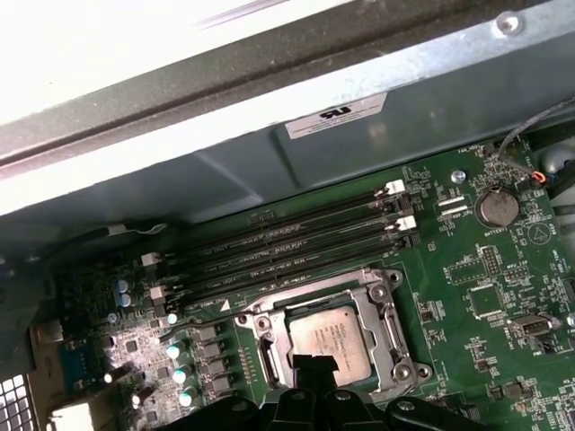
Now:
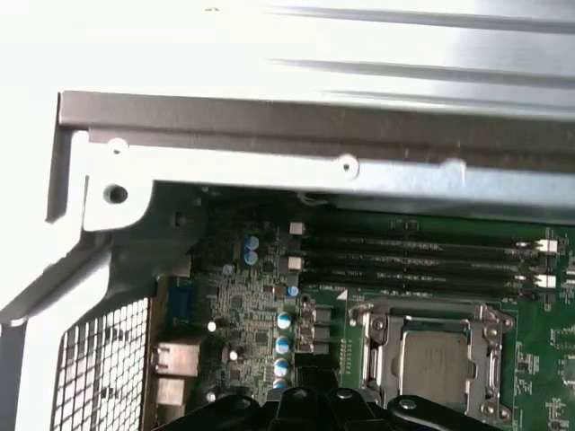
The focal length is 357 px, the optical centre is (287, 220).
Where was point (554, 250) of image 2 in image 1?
[402, 189]
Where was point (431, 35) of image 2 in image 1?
[235, 27]
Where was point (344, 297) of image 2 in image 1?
[227, 307]
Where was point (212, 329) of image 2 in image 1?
[109, 380]
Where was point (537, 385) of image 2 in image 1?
[450, 330]
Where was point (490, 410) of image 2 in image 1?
[405, 373]
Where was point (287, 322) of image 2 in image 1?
[176, 351]
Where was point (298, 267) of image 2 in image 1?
[160, 295]
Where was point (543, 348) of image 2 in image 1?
[441, 290]
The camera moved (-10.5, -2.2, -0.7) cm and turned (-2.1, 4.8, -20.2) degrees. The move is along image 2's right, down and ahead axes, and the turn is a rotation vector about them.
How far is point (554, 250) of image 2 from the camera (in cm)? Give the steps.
Same point in image 1: (402, 189)
Lens distortion: small
Without the rotation = (402, 189) rotated by (2.1, -4.8, 20.2) degrees = (376, 213)
Disparity in x = 376 − 554 = -178 px
Pixels from centre = 376 − 287 = 89 px
Depth = (focal length × move right − pixels from centre × move ahead) / disparity = (357 × (-10.5) − 89 × (-0.7)) / (-178) = (-3748.5 − (-62.3)) / (-178) = -3686.2 / (-178) = 20.7 cm
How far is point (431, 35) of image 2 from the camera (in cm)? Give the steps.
Same point in image 1: (235, 27)
Lens distortion: small
Without the rotation = (235, 27) rotated by (2.1, -4.8, 20.2) degrees = (278, -3)
Disparity in x = 278 − 431 = -153 px
Pixels from centre = 278 − 287 = -9 px
Depth = (focal length × move right − pixels from centre × move ahead) / disparity = (357 × (-10.5) − (-9) × (-0.7)) / (-153) = (-3748.5 − 6.3) / (-153) = -3754.8 / (-153) = 24.5 cm
